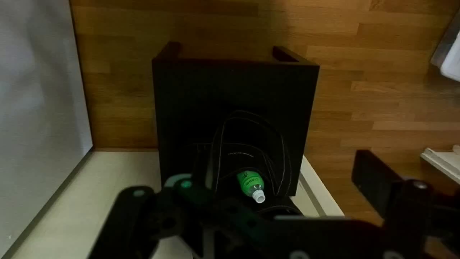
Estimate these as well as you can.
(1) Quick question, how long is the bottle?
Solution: 9.8 cm
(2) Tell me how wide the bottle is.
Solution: 6.2 cm
